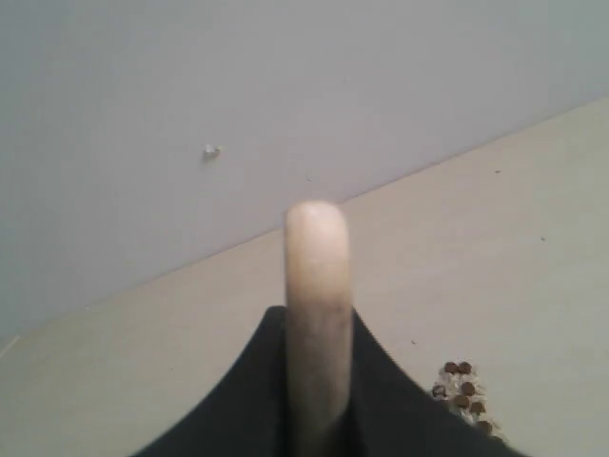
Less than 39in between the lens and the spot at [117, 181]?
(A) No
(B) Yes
(B)
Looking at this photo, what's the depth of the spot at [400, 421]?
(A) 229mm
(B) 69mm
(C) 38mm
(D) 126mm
(B)
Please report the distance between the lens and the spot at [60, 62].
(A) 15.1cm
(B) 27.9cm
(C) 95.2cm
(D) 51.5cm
(D)
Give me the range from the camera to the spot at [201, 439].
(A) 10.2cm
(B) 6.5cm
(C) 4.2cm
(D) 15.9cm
(B)
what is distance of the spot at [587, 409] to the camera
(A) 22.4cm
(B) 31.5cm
(A)
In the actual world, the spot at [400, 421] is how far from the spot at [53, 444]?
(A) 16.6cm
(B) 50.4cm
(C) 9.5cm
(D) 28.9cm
(B)
